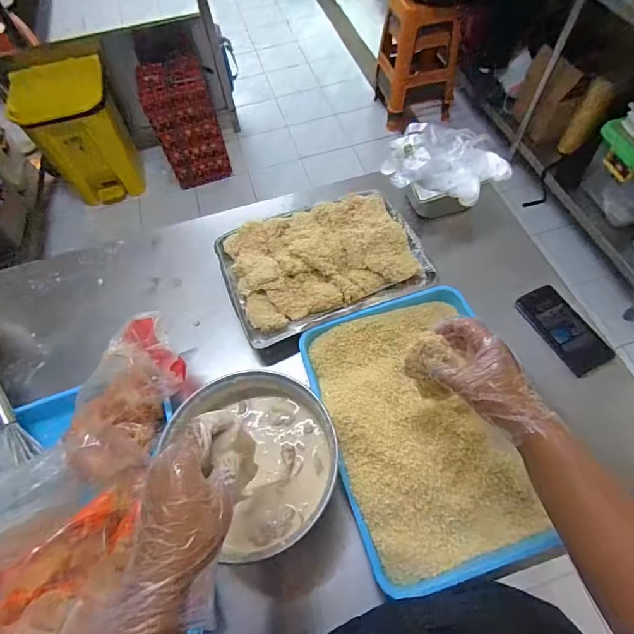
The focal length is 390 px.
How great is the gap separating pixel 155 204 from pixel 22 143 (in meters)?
0.658

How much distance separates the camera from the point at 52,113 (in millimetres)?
1716

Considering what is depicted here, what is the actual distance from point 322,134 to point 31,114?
1.367 m

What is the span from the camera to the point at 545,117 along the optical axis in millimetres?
1715

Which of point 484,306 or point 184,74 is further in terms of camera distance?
point 184,74

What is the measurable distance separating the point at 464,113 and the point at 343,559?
2.290m

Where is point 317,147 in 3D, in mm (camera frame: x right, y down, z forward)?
(5, -940, 2179)

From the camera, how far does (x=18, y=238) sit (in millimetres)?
1716

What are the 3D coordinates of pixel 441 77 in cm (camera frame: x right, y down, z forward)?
(64.8, -125.1, 205.1)

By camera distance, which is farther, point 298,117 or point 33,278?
point 298,117

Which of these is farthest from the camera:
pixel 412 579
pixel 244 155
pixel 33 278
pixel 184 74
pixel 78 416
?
pixel 244 155

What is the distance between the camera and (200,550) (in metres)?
0.317

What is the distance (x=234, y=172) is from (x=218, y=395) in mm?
1809

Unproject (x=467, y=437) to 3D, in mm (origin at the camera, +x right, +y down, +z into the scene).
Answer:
(224, 180, 584)

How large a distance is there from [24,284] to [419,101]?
207.1 centimetres

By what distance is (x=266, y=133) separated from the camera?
2.207 m

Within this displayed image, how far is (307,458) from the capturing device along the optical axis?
549 millimetres

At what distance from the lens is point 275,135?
7.230 feet

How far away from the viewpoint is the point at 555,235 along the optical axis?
1821 millimetres

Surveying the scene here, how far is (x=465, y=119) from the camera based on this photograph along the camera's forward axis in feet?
7.062

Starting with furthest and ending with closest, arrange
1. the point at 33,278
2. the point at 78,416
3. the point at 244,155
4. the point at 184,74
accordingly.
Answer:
the point at 244,155
the point at 184,74
the point at 33,278
the point at 78,416

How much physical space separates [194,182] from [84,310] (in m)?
1.421
